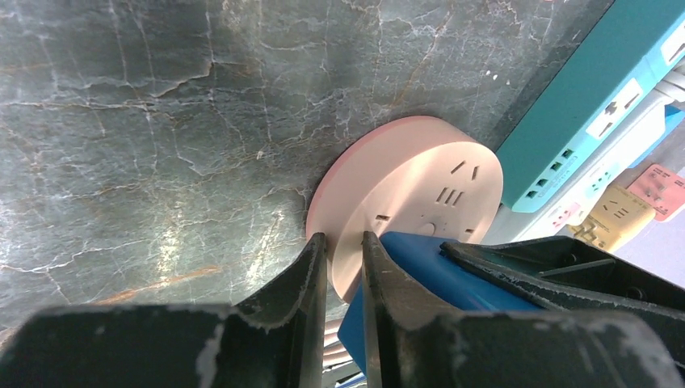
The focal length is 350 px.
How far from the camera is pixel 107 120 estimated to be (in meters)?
0.097

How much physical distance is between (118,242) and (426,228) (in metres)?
0.130

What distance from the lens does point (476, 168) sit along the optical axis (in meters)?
0.160

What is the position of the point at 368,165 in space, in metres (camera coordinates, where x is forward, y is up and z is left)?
(0.142, 0.012, -0.008)

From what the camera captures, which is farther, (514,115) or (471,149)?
(514,115)

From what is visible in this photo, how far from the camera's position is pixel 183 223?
5.29 inches

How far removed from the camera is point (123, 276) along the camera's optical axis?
137mm

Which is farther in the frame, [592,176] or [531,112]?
[592,176]

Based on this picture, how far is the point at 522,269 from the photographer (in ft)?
0.505

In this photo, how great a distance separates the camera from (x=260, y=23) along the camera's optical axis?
0.330 feet

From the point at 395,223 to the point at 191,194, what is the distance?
0.278 ft

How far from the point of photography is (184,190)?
4.93 inches

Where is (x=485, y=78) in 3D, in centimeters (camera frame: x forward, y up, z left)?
(17.0, 5.7, -6.7)

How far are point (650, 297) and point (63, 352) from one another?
189 millimetres

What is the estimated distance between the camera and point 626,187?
19.24 inches

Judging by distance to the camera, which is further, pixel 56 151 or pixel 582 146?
pixel 582 146

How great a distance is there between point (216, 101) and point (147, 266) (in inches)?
3.00

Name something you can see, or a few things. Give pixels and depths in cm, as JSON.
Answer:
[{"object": "pink socket", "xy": [412, 194], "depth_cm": 15.0}, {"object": "plug", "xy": [436, 276], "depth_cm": 13.1}]
